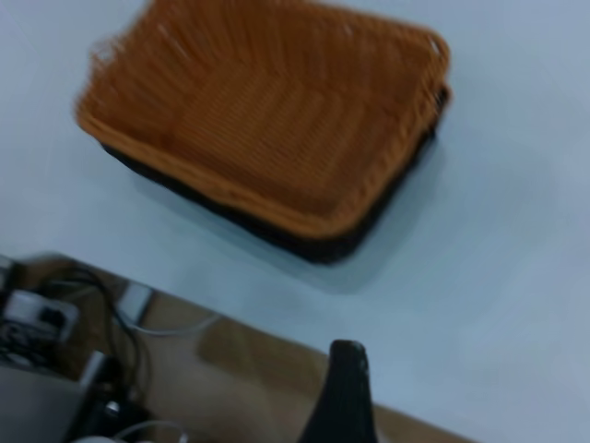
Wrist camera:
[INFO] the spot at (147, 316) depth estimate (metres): 1.36
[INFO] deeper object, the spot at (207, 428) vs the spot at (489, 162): spot at (207, 428)
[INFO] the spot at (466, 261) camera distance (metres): 0.52
